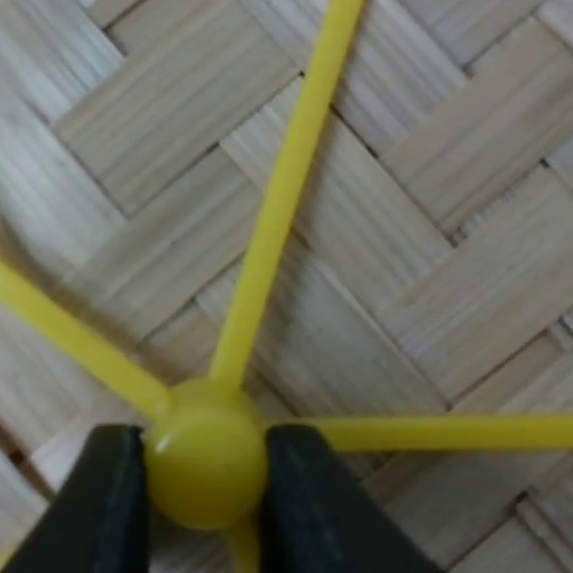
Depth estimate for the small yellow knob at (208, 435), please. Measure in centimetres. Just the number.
10.7
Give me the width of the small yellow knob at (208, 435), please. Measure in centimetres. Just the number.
1.3
